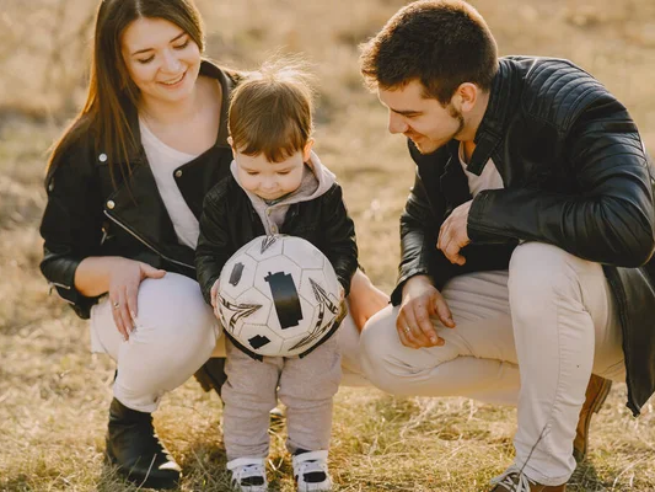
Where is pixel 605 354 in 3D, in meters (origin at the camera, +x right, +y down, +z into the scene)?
(0.98, 0.38, 3.27)

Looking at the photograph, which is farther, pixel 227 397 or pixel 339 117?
pixel 339 117

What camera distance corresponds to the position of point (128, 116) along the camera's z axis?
375 cm

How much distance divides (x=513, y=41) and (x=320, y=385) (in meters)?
8.93

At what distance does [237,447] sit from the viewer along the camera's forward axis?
3.41 meters

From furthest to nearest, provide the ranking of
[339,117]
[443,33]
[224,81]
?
1. [339,117]
2. [224,81]
3. [443,33]

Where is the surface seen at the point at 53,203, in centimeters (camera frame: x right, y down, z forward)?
(-112, -17, 376)

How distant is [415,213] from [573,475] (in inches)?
46.6

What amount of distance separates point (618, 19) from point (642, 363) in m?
10.4

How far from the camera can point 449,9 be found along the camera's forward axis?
322 cm

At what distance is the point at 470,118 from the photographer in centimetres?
328

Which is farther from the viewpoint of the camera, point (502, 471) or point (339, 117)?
point (339, 117)

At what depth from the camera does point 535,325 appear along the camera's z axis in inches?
118

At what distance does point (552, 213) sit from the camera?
2994 mm

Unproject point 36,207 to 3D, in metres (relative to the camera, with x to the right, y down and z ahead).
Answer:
(-2.12, -0.28, 6.70)

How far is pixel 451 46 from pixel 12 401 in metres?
2.73

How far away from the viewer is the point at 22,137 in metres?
8.29

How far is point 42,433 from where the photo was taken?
4.04 meters

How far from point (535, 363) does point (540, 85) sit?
97 cm

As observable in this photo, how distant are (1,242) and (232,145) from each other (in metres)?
3.40

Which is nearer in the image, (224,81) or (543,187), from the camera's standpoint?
(543,187)

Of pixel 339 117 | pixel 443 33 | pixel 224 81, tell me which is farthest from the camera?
pixel 339 117

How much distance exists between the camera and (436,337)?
3.43 meters
